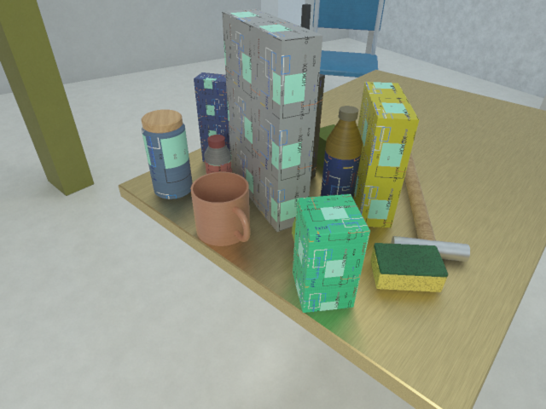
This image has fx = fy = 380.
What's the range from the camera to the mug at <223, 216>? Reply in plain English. About 57.1 cm.
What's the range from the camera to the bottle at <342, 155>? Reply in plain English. About 61.1 cm.
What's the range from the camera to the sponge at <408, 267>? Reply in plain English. About 52.2 cm.
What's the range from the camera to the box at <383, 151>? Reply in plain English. About 56.3 cm.
